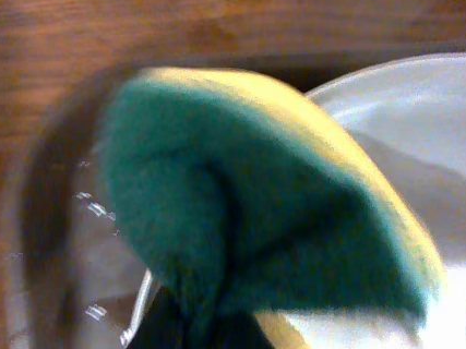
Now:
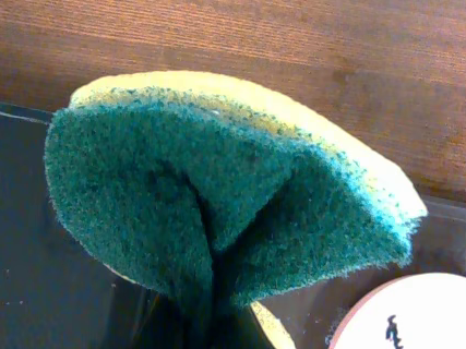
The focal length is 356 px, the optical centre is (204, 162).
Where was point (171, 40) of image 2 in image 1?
out of view
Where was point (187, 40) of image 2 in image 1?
out of view
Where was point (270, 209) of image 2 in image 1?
on the gripper
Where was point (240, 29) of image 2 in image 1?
out of view
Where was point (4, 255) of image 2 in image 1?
out of view
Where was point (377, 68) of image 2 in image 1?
out of view
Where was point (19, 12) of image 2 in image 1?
out of view
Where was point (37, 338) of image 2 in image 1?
out of view
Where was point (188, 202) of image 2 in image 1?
moved
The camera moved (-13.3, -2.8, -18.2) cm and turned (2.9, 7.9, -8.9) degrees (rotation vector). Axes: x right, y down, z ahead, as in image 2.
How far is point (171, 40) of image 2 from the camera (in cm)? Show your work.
Same point in image 1: out of view, so can't triangulate
Depth ≈ 28.3 cm
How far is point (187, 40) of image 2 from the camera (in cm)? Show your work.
Same point in image 1: out of view, so can't triangulate
Depth ≈ 28.5 cm
